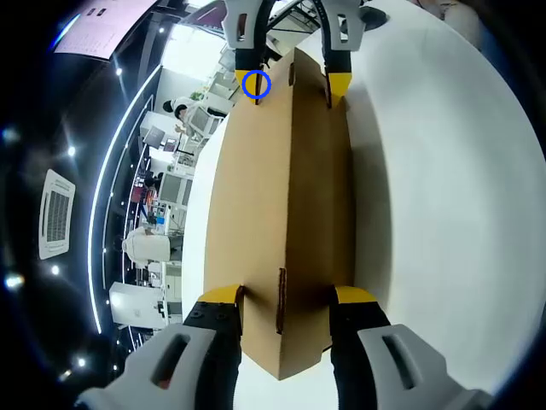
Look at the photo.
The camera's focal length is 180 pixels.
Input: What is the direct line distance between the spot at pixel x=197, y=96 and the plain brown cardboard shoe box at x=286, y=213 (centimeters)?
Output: ~472.7 centimetres
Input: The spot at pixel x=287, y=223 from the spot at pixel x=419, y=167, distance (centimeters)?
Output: ~12.2 centimetres
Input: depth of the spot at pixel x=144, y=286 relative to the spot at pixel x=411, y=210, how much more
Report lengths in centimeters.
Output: ~384.6 centimetres
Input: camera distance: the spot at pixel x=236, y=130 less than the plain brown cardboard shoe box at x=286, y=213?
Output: no
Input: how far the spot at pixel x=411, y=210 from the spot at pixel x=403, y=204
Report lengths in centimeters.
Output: ~1.0 centimetres
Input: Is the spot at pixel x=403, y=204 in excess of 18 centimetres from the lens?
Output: no
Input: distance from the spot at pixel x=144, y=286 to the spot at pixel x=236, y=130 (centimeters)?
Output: ~623.9 centimetres
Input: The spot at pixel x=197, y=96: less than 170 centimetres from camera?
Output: no
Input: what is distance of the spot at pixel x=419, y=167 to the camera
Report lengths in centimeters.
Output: ~11.8 centimetres
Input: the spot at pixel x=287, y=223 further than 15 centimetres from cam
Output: no
